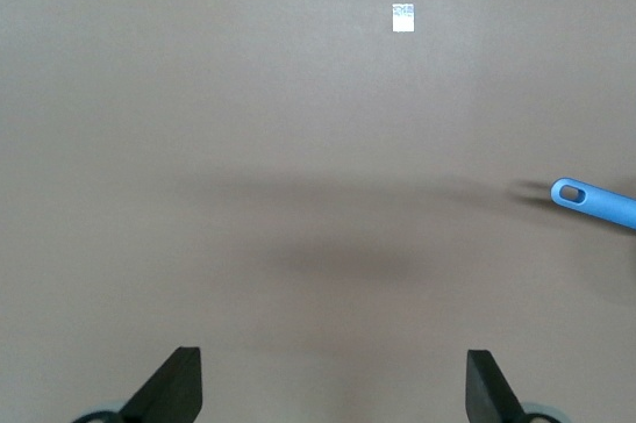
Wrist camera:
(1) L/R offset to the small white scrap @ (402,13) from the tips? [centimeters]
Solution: Right 5.4 cm.
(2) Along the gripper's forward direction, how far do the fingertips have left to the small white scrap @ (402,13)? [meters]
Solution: 0.374 m.
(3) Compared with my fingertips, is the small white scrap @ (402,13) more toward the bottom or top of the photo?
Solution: Top.
